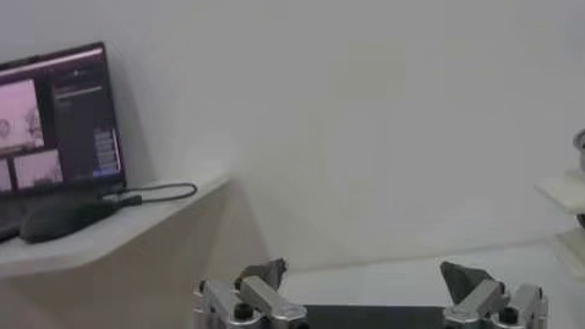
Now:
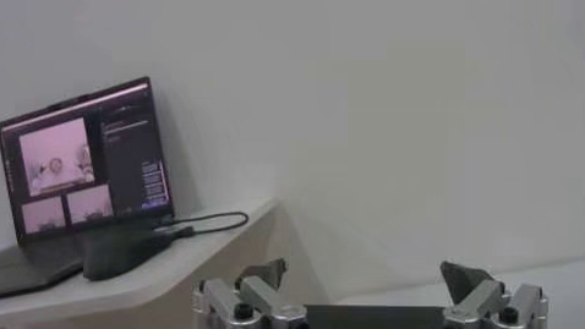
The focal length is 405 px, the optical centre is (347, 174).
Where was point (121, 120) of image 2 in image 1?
[74, 85]
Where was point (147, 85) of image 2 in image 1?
[102, 50]
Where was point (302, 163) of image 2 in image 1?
[258, 139]
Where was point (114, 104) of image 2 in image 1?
[66, 68]
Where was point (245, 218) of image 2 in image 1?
[193, 189]
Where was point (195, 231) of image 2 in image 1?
[143, 200]
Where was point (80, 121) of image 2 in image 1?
[29, 83]
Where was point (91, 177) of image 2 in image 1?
[40, 142]
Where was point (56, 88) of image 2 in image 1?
[4, 47]
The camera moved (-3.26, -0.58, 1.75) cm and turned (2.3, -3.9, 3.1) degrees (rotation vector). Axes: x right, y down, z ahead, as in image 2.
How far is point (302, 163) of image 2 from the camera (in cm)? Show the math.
Match in image 1: (258, 139)
Lens distortion: small
With the camera's turn undone = (258, 139) rotated by (-2.3, 3.9, -3.1) degrees = (285, 160)
Shift in x = 285 - 302 = -17 px
Pixels from centre = 285 - 347 = -62 px
Depth = (focal length × move right - pixels from centre × move ahead) / shift = (405 × (-3.26) - (-62) × 1.75) / (-17) = (-1320.3 - (-108.5)) / (-17) = -1211.8 / (-17) = 71.3 cm
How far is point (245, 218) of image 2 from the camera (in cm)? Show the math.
Match in image 1: (193, 189)
Lens distortion: small
With the camera's turn undone = (193, 189) rotated by (-2.3, 3.9, -3.1) degrees = (225, 212)
Shift in x = 225 - 245 = -20 px
Pixels from centre = 225 - 347 = -122 px
Depth = (focal length × move right - pixels from centre × move ahead) / shift = (405 × (-3.26) - (-122) × 1.75) / (-20) = (-1320.3 - (-213.5)) / (-20) = -1106.8 / (-20) = 55.3 cm
